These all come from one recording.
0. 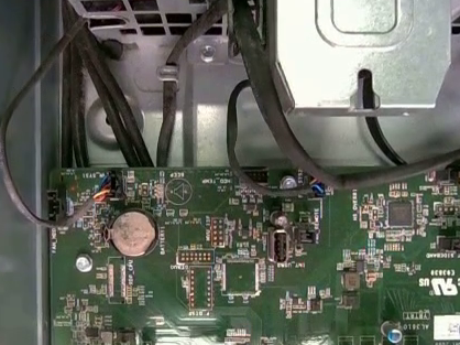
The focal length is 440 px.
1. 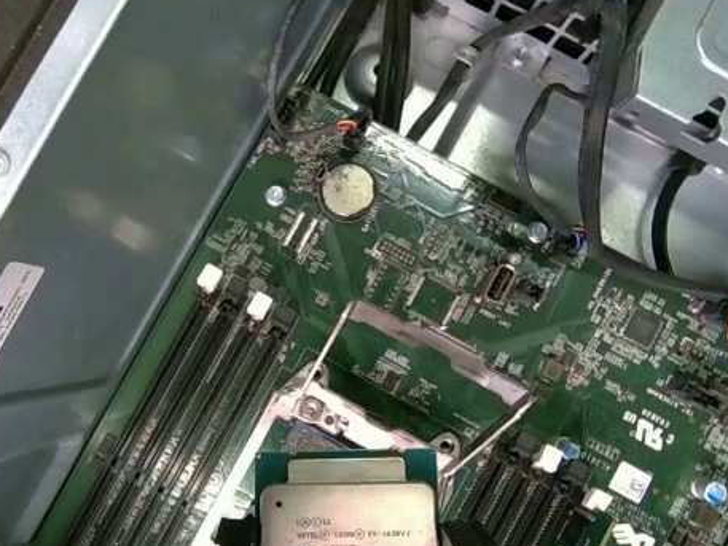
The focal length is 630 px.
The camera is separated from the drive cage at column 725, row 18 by one hundred sixty-one millimetres.
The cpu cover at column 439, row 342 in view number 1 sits two hundred thirty-seven millimetres from the camera.
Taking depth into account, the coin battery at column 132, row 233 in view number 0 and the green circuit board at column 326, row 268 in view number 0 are ninety millimetres apart.
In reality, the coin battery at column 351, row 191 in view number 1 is twenty-one millimetres wide.
